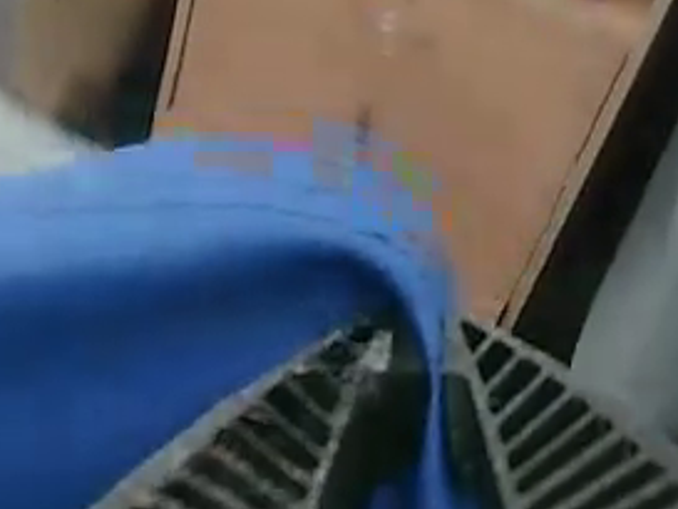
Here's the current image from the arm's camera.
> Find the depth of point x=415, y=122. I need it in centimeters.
126.9 centimeters.
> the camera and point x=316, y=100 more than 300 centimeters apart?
no
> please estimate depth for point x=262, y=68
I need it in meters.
Approximately 1.323 meters.
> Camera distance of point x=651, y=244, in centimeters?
It's 112.9 centimeters away.
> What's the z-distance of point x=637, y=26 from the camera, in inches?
Roughly 42.5 inches from the viewpoint.
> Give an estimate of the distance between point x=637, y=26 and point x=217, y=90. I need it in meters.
Roughly 0.529 meters in a straight line.
